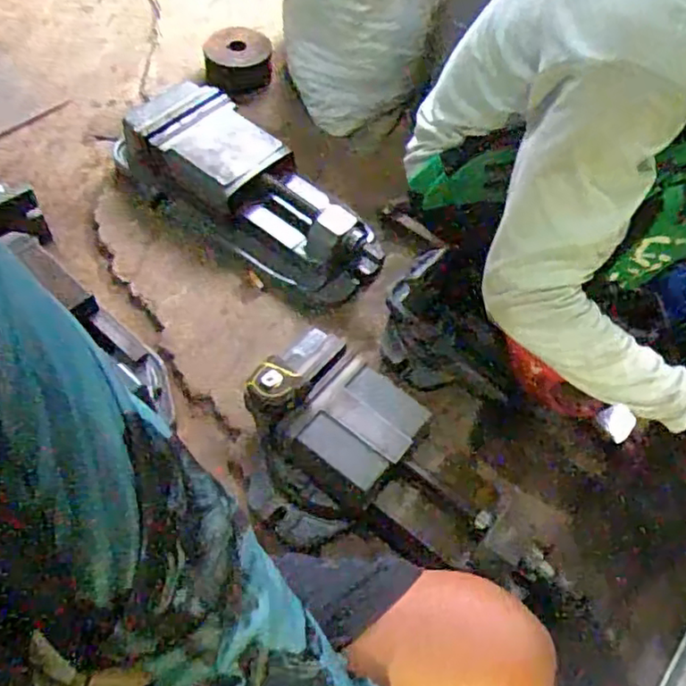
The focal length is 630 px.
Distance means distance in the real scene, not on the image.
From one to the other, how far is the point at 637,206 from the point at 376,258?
2.013ft

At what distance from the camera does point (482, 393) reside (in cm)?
107.4

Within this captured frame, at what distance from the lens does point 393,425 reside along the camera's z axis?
88.8 cm

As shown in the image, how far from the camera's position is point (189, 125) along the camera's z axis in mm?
1235

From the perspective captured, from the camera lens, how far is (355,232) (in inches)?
45.21

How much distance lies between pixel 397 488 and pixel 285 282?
50.4 cm

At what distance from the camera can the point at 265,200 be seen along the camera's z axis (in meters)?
1.21

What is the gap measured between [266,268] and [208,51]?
2.173 ft

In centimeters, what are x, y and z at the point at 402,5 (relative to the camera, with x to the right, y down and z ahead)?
(11.6, -65.8, 122.8)

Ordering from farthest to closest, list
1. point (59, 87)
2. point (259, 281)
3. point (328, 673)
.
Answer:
point (59, 87)
point (259, 281)
point (328, 673)

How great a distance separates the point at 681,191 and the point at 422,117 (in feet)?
1.30

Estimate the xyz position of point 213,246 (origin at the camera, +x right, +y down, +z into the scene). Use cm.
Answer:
(-25.5, -18.9, 123.7)

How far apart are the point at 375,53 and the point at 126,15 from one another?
0.75 meters

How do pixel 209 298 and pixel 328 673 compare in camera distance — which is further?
pixel 209 298

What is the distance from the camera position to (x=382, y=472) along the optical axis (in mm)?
865

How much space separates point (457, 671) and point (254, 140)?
1.03 m

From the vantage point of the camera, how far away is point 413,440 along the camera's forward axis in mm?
877

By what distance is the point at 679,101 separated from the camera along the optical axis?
0.55 meters

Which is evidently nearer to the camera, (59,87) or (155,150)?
(155,150)

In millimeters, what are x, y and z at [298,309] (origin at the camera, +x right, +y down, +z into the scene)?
(-84, -64, 1195)

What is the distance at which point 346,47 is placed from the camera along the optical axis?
135.4 cm

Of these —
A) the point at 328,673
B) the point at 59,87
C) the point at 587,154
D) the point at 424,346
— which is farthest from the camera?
the point at 59,87

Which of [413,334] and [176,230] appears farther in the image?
[176,230]
